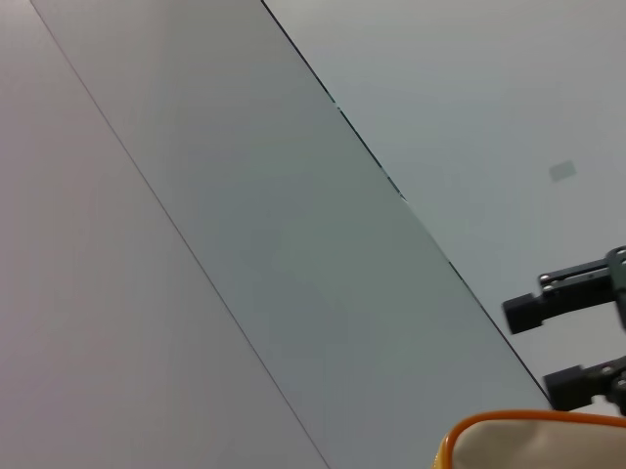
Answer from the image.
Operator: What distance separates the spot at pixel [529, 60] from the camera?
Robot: 31.8in.
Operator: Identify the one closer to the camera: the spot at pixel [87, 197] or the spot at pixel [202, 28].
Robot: The closer one is the spot at pixel [87, 197].
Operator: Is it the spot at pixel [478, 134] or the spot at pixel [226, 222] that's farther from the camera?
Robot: The spot at pixel [478, 134] is the more distant one.
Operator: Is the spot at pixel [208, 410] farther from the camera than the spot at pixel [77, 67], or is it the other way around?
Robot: I think the spot at pixel [77, 67].
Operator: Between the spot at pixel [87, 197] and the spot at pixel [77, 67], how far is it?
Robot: They're about 6.5in apart.
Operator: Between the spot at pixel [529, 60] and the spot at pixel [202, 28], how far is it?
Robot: About 17.3in, straight-line.
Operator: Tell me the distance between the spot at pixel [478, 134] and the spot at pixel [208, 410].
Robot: 21.7in or so.
